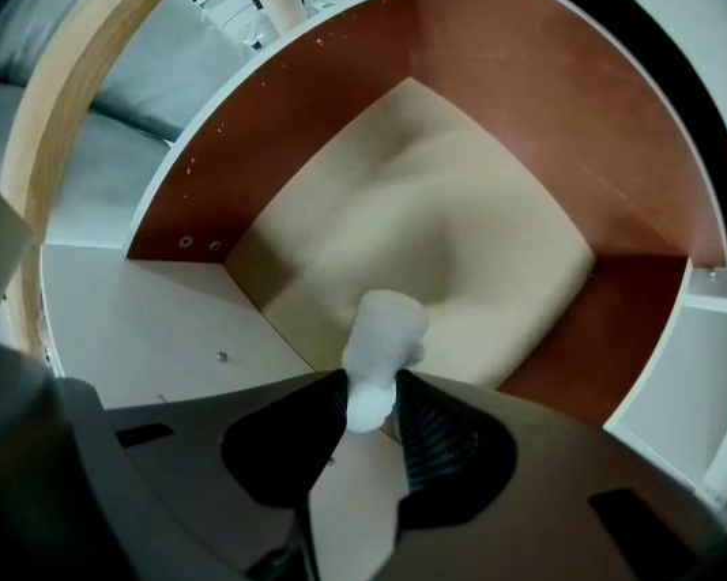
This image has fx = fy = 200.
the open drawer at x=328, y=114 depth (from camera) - 134 mm
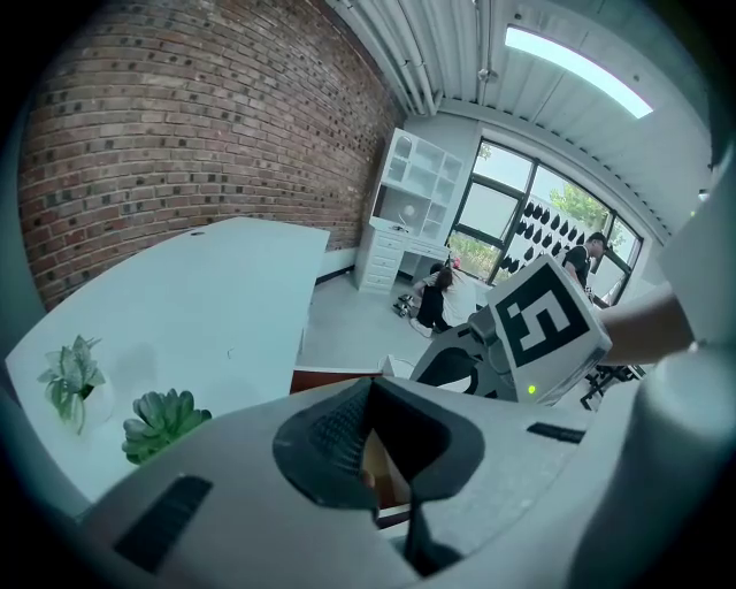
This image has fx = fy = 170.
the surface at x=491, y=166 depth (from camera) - 2025 mm
